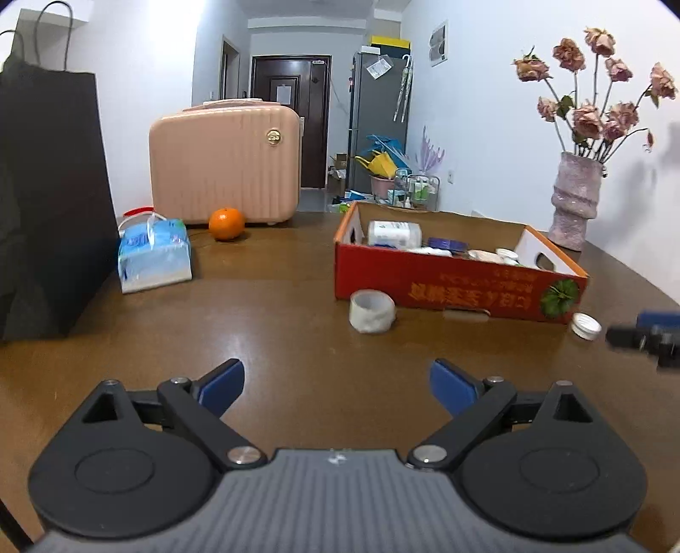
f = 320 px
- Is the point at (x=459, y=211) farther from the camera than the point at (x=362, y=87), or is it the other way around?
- The point at (x=362, y=87).
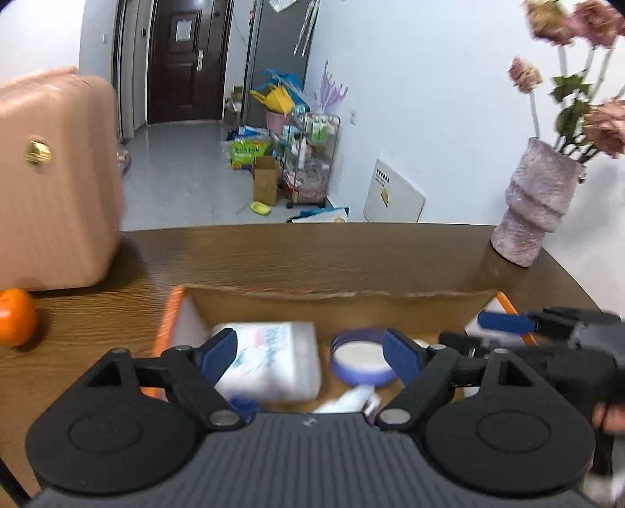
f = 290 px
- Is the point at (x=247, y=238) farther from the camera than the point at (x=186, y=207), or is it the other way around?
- The point at (x=186, y=207).
